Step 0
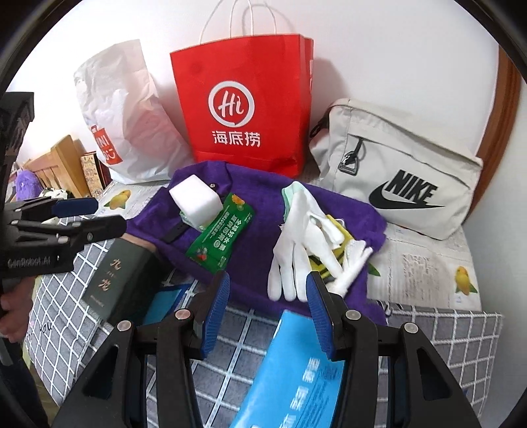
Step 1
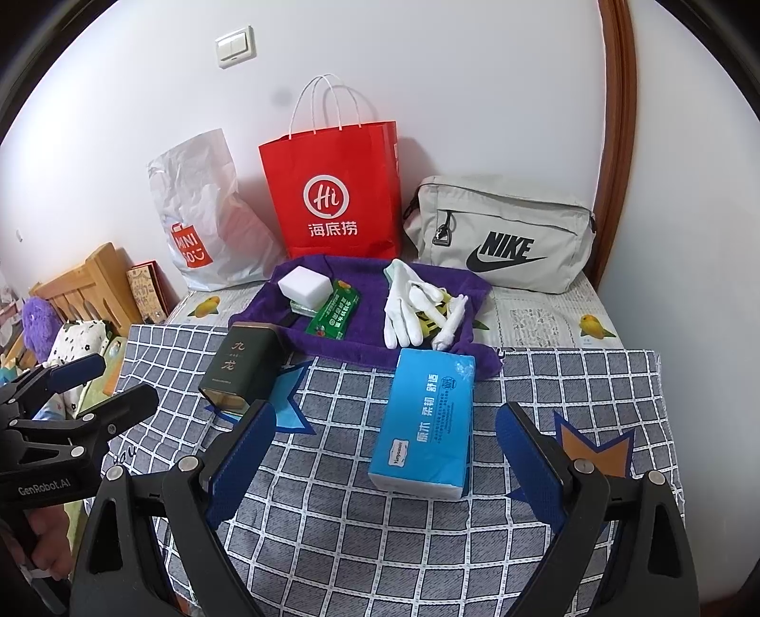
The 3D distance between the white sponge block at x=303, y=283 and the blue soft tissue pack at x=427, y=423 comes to 28 cm.
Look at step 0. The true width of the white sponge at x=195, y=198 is 5 cm.
